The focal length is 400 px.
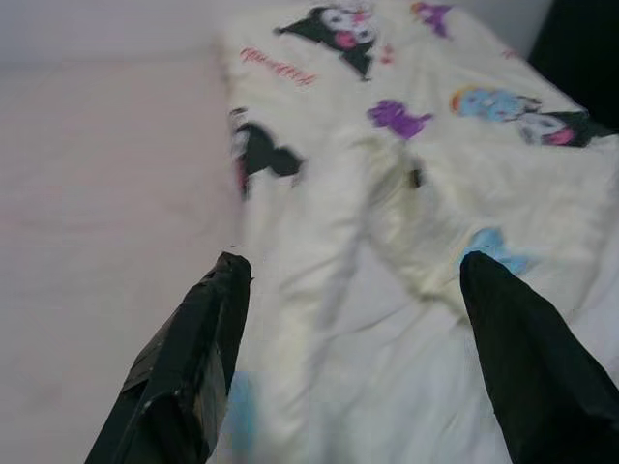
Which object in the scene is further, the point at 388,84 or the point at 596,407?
the point at 388,84

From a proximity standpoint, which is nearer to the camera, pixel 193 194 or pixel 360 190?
pixel 360 190

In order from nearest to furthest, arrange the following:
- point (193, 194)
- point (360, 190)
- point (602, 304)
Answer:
point (360, 190)
point (602, 304)
point (193, 194)

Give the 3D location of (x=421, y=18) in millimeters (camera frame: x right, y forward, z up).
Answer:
(232, 860, 465)

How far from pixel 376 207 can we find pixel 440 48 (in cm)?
56.2

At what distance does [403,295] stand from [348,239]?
0.437ft

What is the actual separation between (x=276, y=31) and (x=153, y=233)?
473mm

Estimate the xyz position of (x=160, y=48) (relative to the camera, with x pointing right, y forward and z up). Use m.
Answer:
(-0.335, 0.861, 0.400)

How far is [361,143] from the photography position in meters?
0.372

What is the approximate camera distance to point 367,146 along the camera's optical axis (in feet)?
1.223

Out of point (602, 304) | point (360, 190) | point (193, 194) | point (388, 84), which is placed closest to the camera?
point (360, 190)

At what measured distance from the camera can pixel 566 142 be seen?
2.122 ft

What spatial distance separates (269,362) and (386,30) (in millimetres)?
765

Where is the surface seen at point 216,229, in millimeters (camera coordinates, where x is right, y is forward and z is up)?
(-134, 545, 4)

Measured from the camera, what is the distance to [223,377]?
83 mm

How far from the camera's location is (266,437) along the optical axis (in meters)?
0.275

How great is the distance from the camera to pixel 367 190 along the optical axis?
354mm

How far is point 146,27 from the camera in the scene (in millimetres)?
830

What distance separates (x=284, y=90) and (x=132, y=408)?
0.678 m

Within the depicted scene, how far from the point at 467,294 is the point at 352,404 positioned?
0.923 ft

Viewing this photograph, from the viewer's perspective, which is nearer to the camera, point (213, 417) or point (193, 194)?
point (213, 417)

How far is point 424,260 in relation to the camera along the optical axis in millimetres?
440

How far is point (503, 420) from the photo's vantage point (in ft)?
0.269
